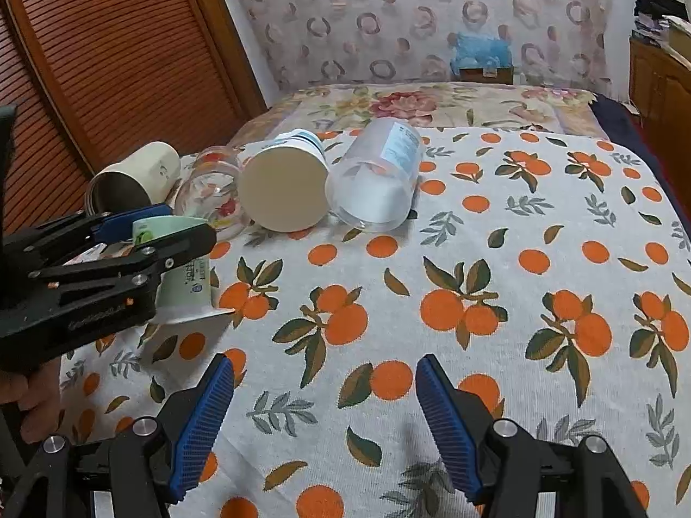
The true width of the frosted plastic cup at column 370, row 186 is 53 mm.
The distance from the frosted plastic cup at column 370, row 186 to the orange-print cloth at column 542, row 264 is 127 mm.
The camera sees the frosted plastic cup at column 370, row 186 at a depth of 225 mm.
